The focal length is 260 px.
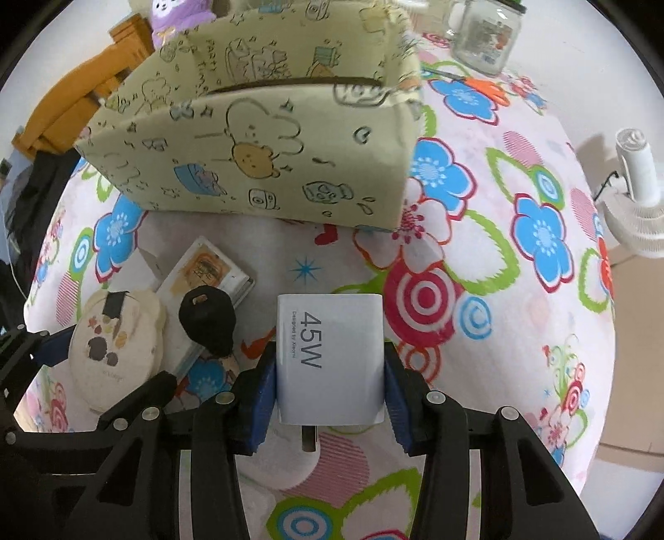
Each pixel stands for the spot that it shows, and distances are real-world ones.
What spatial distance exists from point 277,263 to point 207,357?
0.075 meters

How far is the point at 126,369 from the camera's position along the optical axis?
9.7cm

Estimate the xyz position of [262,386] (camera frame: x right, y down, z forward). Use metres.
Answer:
(-0.024, 0.035, 0.082)

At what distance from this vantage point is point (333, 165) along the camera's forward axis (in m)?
0.095

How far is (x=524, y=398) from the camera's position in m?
0.126

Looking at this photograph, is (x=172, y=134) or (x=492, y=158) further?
(x=492, y=158)

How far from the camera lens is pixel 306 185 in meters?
0.111

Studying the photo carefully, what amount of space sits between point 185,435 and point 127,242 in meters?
0.187

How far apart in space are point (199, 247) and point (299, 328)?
0.287 feet

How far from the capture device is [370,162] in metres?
0.089

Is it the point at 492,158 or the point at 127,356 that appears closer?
the point at 127,356

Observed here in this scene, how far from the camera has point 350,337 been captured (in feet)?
0.322

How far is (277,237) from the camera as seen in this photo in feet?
0.525

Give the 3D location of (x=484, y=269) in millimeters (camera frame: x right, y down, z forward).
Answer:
(104, -10, 149)

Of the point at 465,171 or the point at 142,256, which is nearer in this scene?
the point at 142,256

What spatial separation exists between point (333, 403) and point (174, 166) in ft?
0.442

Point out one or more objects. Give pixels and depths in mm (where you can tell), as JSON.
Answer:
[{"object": "flowered tablecloth", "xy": [498, 207], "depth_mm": 160}, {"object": "glass jar", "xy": [485, 37]}, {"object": "pale yellow printed storage box", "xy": [257, 165], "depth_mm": 100}, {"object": "disc", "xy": [111, 353]}]

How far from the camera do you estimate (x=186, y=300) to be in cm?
12.0
